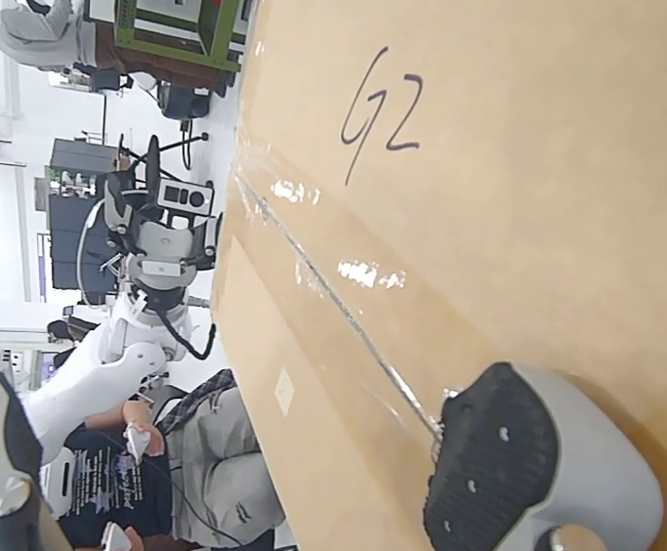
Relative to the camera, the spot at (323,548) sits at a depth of 18.6 centimeters.
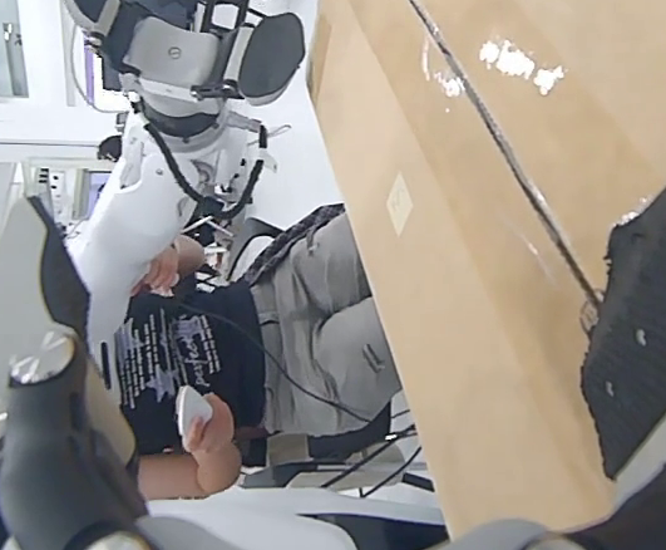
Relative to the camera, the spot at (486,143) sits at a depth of 17.0 centimeters.
